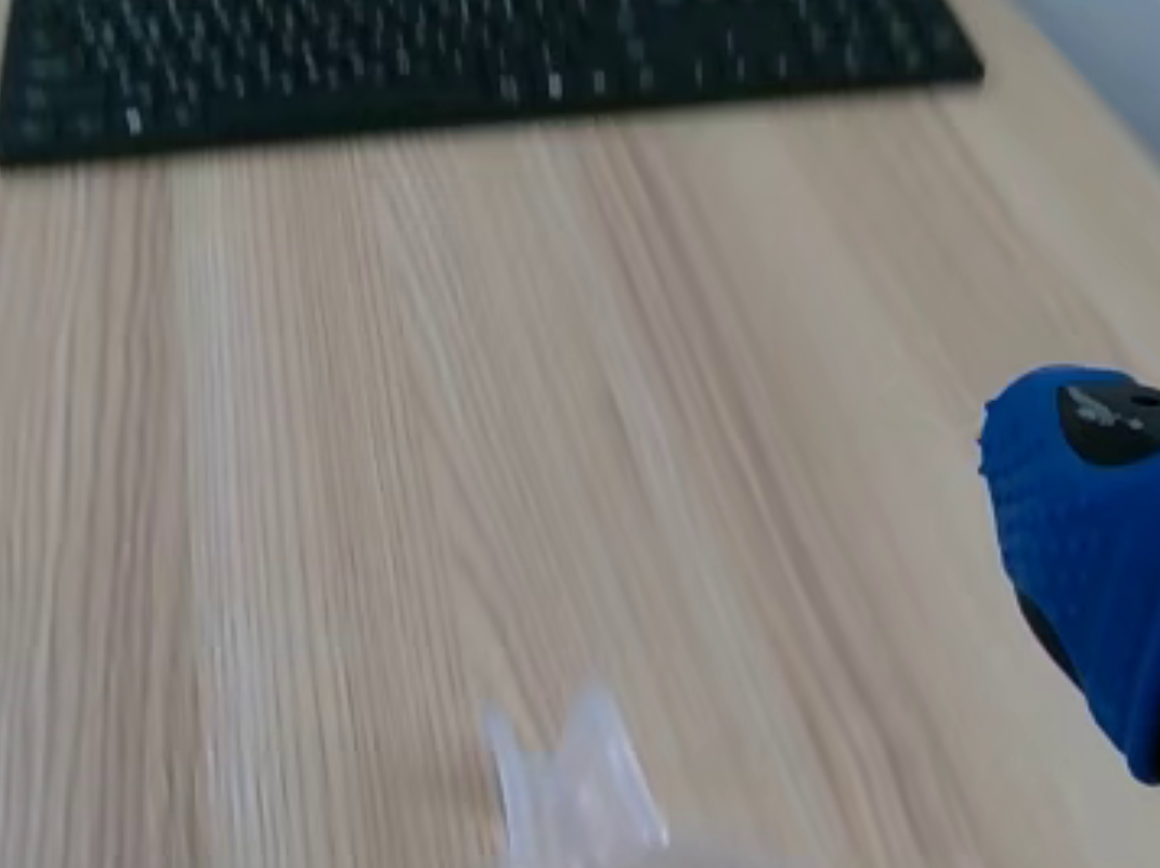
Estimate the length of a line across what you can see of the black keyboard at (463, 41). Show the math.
Actual size ~ 40.9 cm
Opposite edges: (2, 77), (948, 5)
Apparent size = sqrt((948 - 2)**2 + (77 - 5)**2) = 949 px
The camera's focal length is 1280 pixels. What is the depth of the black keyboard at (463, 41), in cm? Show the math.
Distance = focal length * actual size / apparent size = 1280 * 40.9 / 949 = 55.2 cm
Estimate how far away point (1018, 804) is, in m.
0.331
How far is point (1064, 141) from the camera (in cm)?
52.9
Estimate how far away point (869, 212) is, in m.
0.494
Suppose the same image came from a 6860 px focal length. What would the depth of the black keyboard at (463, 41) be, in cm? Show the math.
Distance = focal length * actual size / apparent size = 6860 * 40.9 / 949 = 295.7 cm
